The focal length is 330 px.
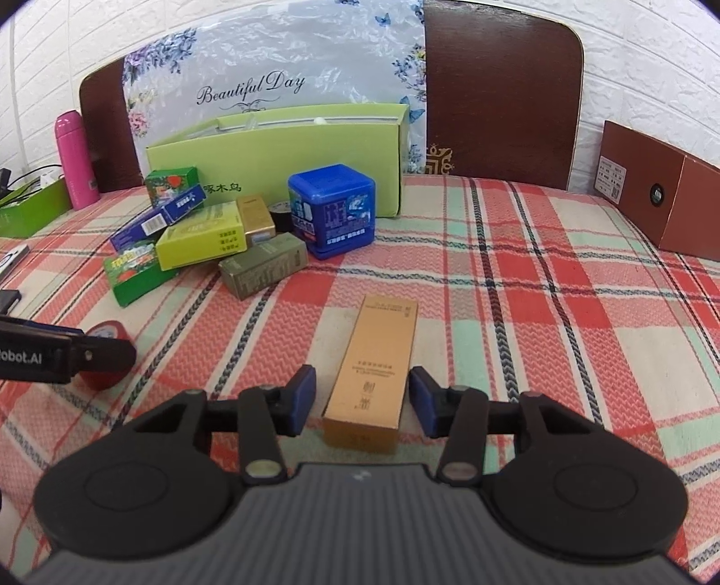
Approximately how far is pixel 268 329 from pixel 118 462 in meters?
0.15

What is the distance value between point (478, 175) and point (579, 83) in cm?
20.5

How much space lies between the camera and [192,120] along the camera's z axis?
16.43 inches

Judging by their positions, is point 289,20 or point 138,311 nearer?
point 138,311

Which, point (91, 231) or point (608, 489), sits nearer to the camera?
point (608, 489)

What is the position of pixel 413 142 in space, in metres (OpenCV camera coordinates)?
(0.069, -0.192, 0.402)

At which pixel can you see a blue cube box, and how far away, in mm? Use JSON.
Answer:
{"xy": [333, 211], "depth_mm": 237}

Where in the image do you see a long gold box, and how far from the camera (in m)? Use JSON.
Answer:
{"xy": [373, 372], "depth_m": 0.130}

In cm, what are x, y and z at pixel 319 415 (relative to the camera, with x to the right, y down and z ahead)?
(-1.8, 5.5, 14.0)

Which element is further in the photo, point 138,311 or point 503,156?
point 503,156

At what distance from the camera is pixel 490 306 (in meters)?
0.21

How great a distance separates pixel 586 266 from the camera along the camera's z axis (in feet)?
0.79

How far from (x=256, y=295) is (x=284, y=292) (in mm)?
20

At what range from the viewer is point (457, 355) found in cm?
18.0

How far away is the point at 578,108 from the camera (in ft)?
1.06

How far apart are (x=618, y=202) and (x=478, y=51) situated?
0.26 meters

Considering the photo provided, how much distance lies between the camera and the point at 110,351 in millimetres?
133

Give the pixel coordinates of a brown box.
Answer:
(653, 189)

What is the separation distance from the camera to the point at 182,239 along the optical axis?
0.21 metres

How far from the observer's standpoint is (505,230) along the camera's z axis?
0.29 meters
